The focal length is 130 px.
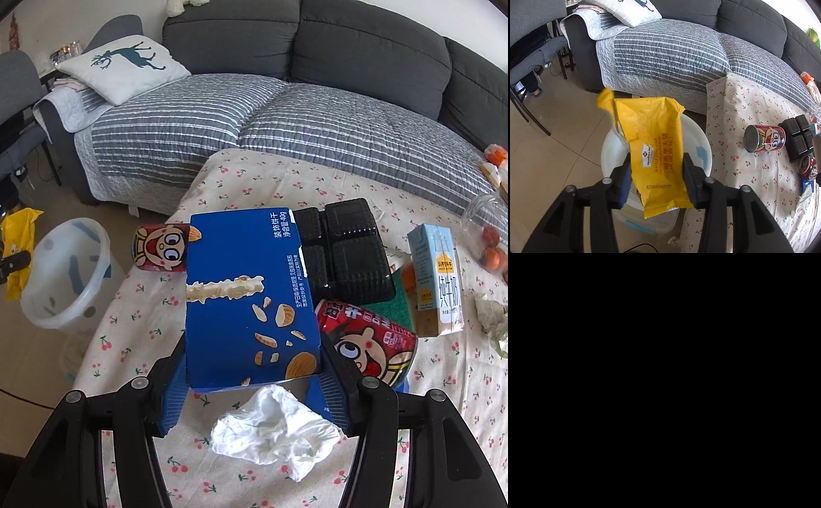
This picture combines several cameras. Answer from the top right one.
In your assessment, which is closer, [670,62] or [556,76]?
[670,62]

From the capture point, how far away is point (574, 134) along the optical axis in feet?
1.782

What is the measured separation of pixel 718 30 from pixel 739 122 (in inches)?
29.65

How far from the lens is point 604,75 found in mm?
526

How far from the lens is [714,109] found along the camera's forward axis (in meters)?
0.375

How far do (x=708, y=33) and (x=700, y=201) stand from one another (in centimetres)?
68.2

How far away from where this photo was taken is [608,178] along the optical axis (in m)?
0.076

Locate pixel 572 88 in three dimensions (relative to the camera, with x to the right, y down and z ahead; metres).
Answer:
(-0.694, -0.285, 0.748)

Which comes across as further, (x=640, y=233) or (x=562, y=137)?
(x=562, y=137)

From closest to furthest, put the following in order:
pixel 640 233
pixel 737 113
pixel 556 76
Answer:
pixel 737 113 → pixel 640 233 → pixel 556 76

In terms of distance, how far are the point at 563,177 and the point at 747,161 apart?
66.3 centimetres

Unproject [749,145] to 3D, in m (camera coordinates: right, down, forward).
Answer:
(0.156, 0.036, 0.200)

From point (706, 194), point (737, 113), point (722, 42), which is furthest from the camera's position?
point (722, 42)

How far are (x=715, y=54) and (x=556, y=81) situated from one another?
4.087 feet

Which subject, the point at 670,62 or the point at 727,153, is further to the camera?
the point at 670,62

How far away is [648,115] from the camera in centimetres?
11.2

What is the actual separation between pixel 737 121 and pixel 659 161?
0.219 metres

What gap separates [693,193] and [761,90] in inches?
16.39

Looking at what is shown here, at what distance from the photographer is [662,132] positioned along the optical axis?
0.367 ft

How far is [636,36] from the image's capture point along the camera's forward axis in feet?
1.267

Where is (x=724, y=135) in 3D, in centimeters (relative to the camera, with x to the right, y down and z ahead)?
(13.0, 2.1, 26.1)

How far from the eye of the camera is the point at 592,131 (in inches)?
22.19

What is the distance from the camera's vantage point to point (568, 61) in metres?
1.007
